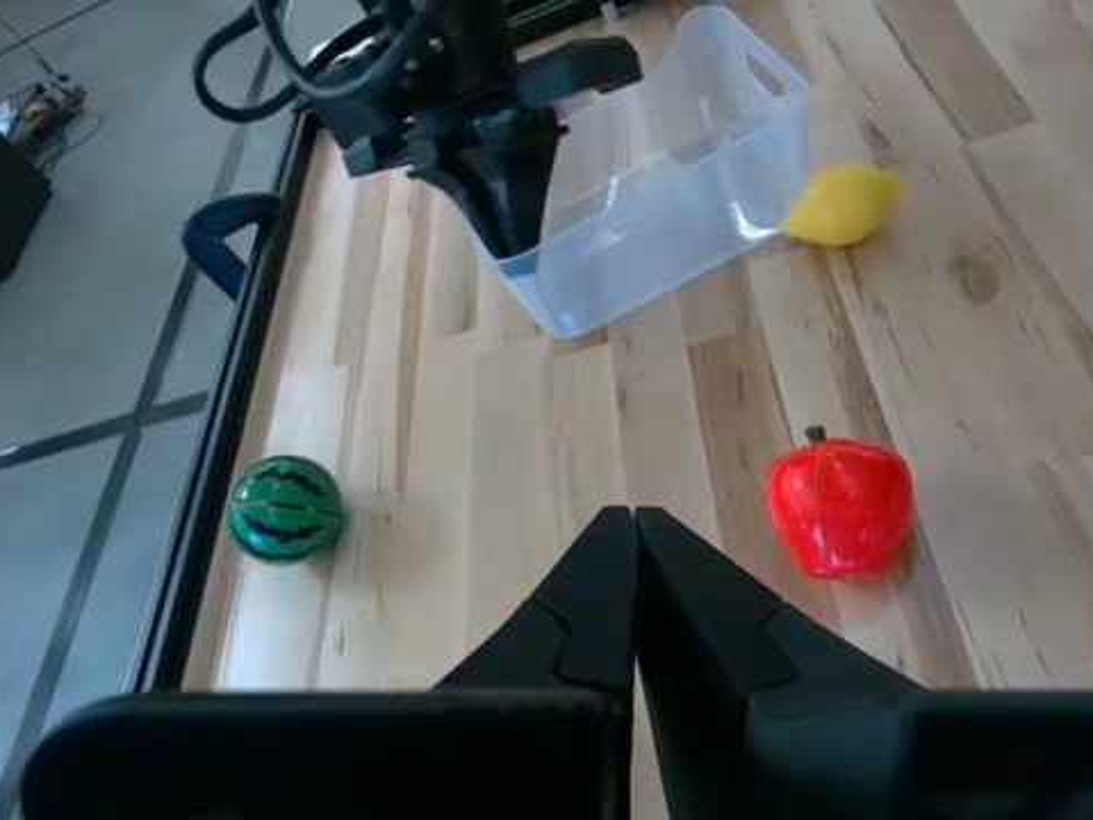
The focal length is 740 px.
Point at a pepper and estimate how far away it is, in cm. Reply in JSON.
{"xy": [836, 488], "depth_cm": 29.8}
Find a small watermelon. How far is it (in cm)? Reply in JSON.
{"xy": [285, 504], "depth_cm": 40.2}
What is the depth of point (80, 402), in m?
2.344
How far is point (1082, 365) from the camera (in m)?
0.333
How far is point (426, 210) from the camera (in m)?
0.586
